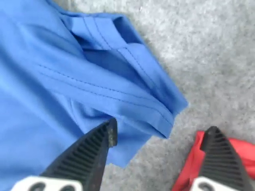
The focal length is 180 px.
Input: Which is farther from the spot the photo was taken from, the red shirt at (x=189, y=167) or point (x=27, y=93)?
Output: red shirt at (x=189, y=167)
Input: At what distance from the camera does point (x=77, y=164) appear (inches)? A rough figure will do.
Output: 3
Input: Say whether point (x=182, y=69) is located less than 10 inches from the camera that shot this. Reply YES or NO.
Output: YES
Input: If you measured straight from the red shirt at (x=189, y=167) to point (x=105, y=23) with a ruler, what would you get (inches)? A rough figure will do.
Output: 6
